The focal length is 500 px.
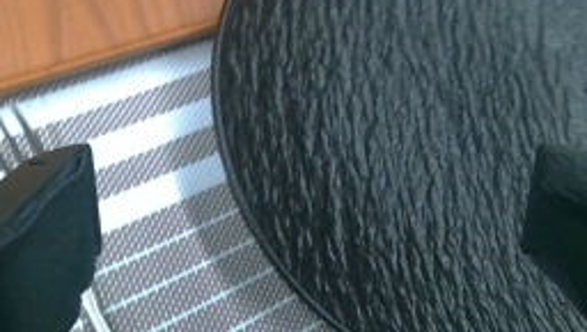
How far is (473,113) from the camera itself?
0.736ft

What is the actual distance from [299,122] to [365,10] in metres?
0.06

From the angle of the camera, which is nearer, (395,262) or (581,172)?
(581,172)

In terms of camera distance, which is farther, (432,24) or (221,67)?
(432,24)

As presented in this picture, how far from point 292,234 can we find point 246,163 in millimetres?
29

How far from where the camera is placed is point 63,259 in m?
0.08

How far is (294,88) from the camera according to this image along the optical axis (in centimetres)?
19.2

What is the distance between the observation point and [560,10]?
0.24 meters

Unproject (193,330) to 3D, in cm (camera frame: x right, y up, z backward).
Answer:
(-3.5, -5.8, -17.8)

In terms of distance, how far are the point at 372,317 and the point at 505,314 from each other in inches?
2.43

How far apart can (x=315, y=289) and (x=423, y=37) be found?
12.3cm

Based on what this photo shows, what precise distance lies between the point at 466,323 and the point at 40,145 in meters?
0.17

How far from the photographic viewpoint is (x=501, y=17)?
0.776 ft

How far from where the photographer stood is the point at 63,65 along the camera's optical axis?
175 mm

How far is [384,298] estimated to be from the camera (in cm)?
18.4

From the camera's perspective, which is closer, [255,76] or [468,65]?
[255,76]

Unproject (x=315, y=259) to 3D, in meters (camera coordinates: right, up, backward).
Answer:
(0.007, -0.032, -0.175)

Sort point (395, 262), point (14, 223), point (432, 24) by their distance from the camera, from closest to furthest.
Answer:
1. point (14, 223)
2. point (395, 262)
3. point (432, 24)

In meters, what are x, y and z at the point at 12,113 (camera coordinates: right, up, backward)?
(-0.101, 0.019, -0.173)

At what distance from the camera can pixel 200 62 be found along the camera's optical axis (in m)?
0.20

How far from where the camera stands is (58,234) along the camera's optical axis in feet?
0.26

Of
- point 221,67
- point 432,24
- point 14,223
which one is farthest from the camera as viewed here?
point 432,24
